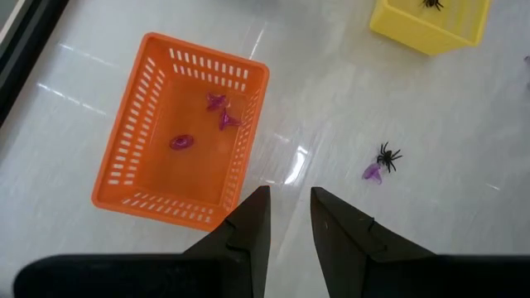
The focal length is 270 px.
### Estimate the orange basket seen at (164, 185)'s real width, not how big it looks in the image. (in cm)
11.3 centimetres

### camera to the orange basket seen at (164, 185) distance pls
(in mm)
270 millimetres

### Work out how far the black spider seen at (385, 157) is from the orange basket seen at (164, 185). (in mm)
244 millimetres

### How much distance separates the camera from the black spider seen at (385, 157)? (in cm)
30.8 centimetres

